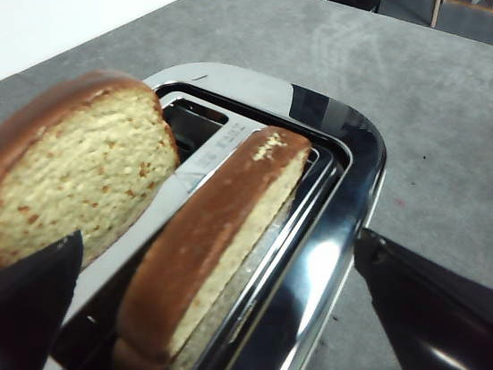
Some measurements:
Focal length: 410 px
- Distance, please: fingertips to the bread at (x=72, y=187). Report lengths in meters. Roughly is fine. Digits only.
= 0.07
